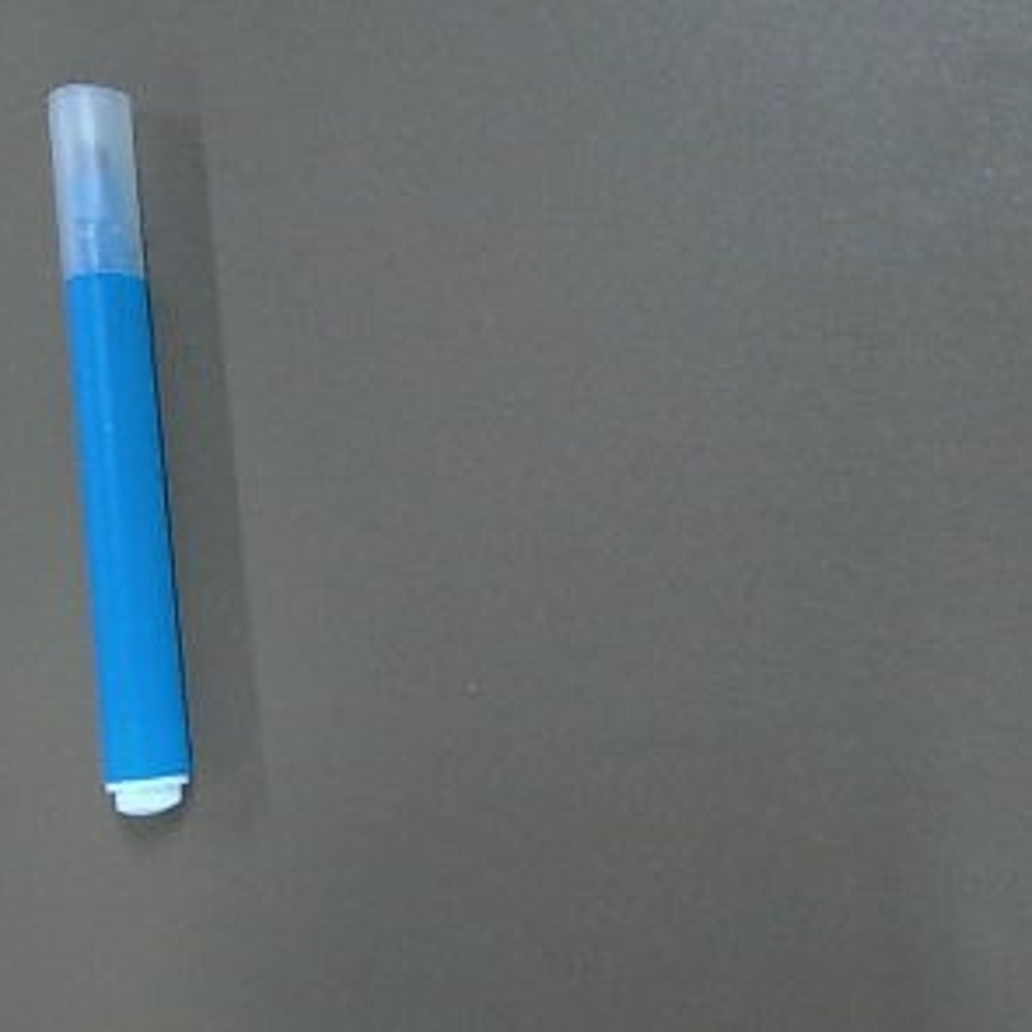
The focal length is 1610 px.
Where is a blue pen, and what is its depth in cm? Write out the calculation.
Location: (92, 141)
Opposite edges: (86, 84), (150, 812)
Apparent span = √((150 - 86)² + (812 - 84)²) = 731 px
Real span ≈ 13.5 cm
Depth = focal length · real span / apparent span = 1610 · 13.5 / 731 = 29.7 cm
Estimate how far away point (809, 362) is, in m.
0.283
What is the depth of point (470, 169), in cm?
29.6
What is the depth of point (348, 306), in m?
0.299
